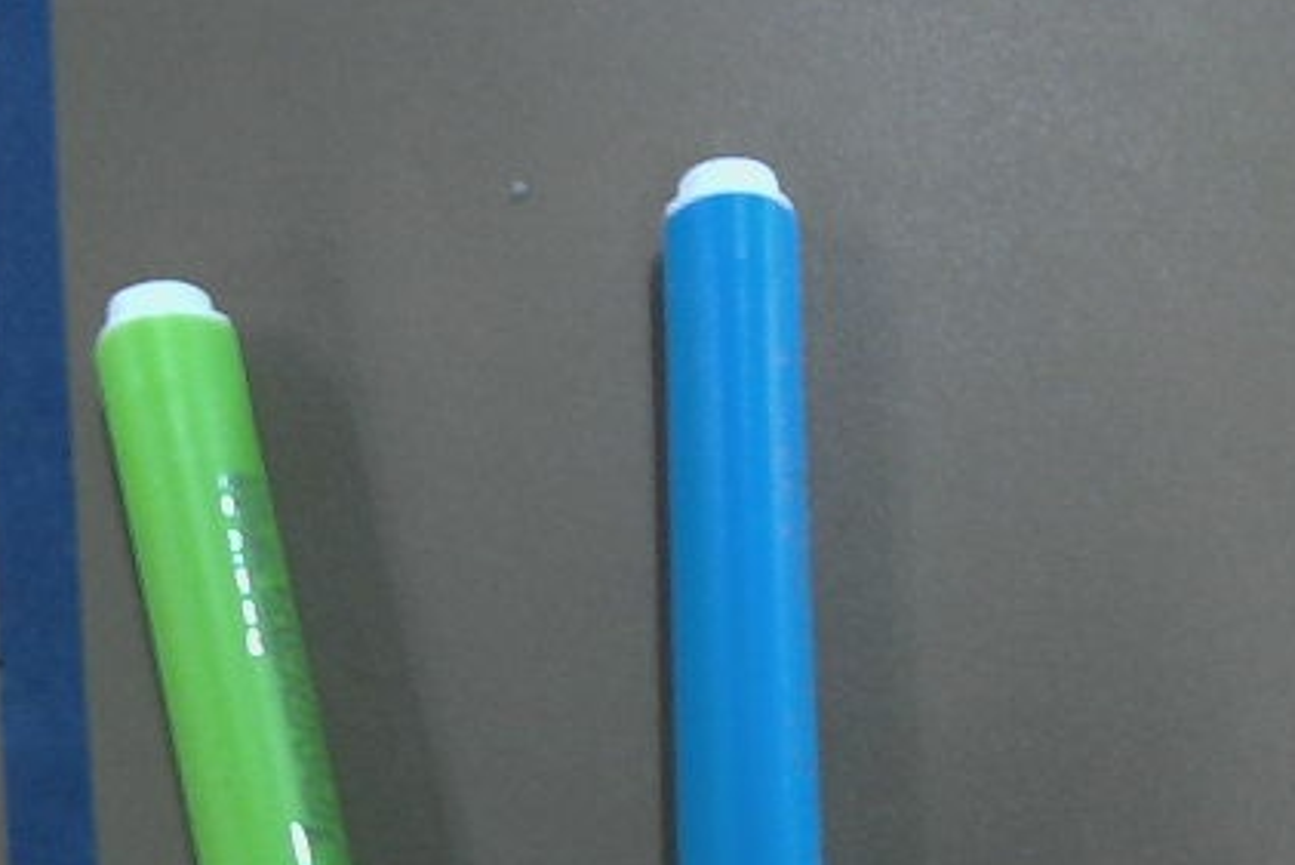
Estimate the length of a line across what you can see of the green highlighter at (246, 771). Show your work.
Actual size ≈ 1.5 cm
Edge pixels: (184, 785), (325, 754)
Apparent size = √((325 - 184)² + (785 - 754)²) = 144 px
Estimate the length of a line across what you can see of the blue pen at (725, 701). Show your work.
Actual size ≈ 1.4 cm
Edge pixels: (673, 704), (812, 698)
Apparent size = √((812 - 673)² + (704 - 698)²) = 139 px
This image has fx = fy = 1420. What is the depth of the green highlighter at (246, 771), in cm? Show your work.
Depth = focal length × actual size / apparent size = 1420 × 1.5 / 144 = 14.8 cm
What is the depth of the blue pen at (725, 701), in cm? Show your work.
Depth = focal length × actual size / apparent size = 1420 × 1.4 / 139 = 14.3 cm
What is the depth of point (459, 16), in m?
0.18
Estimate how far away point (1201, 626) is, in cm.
16.1
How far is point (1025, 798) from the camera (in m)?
0.16
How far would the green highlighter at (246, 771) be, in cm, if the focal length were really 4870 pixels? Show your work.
Depth = focal length × actual size / apparent size = 4870 × 1.5 / 144 = 50.7 cm
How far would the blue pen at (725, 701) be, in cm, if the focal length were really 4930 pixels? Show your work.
Depth = focal length × actual size / apparent size = 4930 × 1.4 / 139 = 49.7 cm
